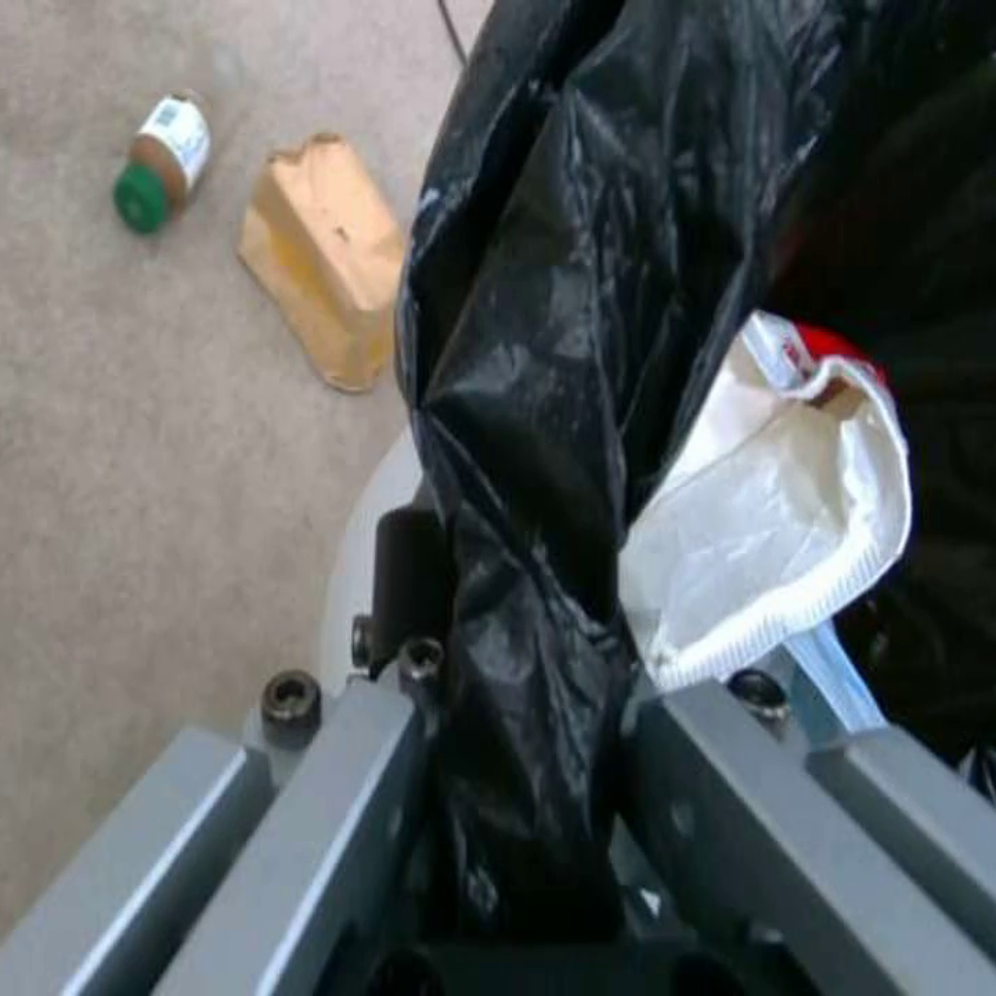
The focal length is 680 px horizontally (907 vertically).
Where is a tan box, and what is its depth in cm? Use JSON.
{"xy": [327, 256], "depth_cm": 55.3}
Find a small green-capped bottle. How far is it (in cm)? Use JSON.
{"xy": [161, 162], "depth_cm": 53.3}
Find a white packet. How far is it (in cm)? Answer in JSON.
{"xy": [771, 527], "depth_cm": 17.0}
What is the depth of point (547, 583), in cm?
9.0
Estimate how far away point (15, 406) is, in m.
0.47
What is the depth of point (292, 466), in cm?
56.3
